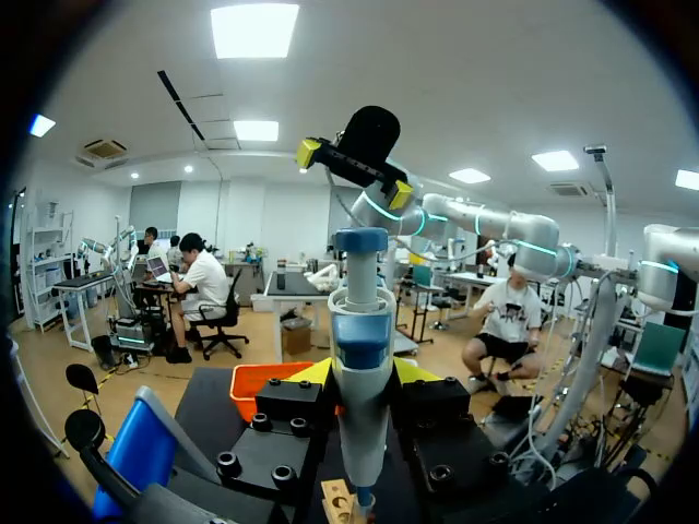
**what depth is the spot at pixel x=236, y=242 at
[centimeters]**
439.4 centimeters

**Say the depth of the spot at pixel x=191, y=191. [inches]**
159.4 inches

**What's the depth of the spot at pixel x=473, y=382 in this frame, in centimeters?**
171.0 centimeters

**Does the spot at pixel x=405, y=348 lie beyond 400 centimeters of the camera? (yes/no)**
no

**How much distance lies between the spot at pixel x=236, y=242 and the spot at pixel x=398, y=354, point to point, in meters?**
3.930 meters

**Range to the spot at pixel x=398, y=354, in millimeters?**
2429 millimeters

